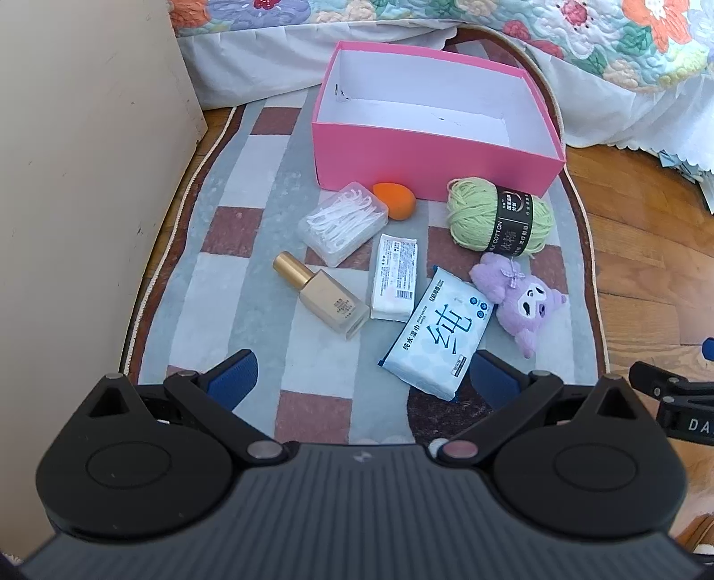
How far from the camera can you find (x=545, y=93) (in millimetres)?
421

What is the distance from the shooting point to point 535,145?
37.5 cm

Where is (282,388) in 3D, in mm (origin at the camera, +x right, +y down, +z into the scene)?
(-76, 110, 304)

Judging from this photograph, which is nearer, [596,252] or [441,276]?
[441,276]

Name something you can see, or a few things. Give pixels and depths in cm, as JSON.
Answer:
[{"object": "small white packet", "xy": [394, 279], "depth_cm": 33.4}, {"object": "gold cap", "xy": [293, 270], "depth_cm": 33.0}, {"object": "purple plush toy", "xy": [520, 295], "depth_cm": 31.2}, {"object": "orange sponge egg", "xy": [394, 200], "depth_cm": 36.5}, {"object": "checked rug", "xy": [312, 409], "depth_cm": 29.7}, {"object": "pink box", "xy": [429, 167], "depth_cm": 35.1}]

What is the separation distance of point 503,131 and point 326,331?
0.414 metres

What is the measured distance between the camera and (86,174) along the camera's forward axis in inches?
8.89

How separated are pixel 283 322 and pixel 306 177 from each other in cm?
19.2

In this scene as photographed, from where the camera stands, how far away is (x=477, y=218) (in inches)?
12.90

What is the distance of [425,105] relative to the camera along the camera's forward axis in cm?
48.4

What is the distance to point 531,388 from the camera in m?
0.081

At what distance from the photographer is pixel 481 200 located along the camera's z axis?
0.325 m

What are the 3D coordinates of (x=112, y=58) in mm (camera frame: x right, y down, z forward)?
(-251, -219, 211)

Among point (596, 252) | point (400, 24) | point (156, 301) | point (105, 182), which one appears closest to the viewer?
point (105, 182)

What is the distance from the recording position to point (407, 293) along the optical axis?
1.078 ft

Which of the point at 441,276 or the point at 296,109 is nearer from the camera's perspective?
the point at 441,276

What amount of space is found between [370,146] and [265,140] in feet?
0.648
